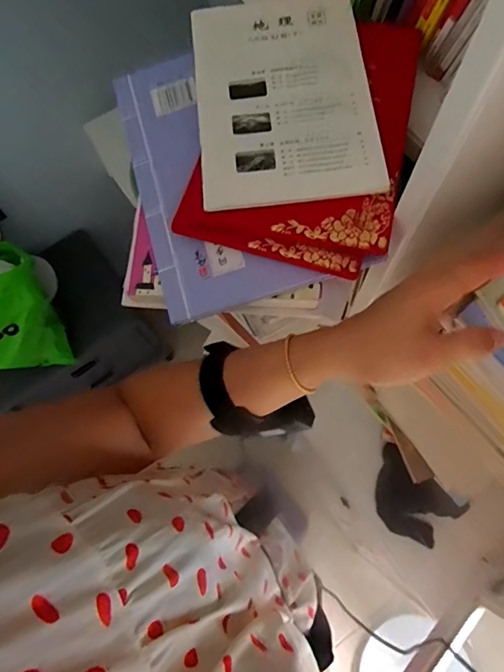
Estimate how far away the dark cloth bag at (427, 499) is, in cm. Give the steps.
Endpoints: (382, 445), (466, 512)
Actual size ≈ 18.0 cm
Size in pixels = √((466 − 382)² + (512 − 445)²) = 107 px
Focal length ≈ 440 px
Distance from the camera = focal length × actual size / size in pixels = 440 × 18.0 / 107 = 74.0 cm
